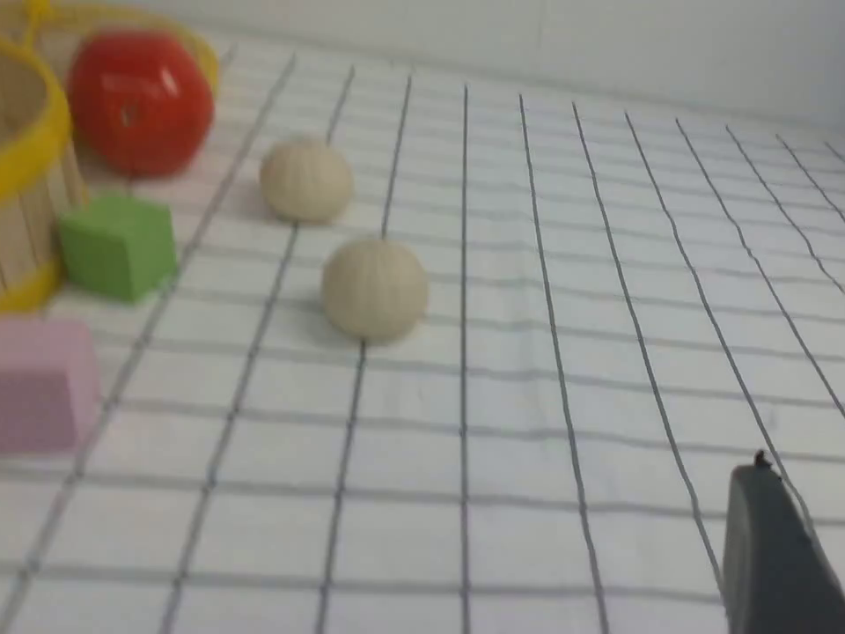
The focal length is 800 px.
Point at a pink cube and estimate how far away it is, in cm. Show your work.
Position in the image: (29, 383)
Edges: (27, 314), (31, 453)
Size in pixels = √((31 - 27)² + (453 - 314)²) = 139 px
Real size ≈ 5.3 cm
Distance = focal length × real size / size in pixels = 800 × 5.3 / 139 = 30.5 cm
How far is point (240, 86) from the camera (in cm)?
61.8
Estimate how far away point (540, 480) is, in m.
0.332
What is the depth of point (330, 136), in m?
0.573
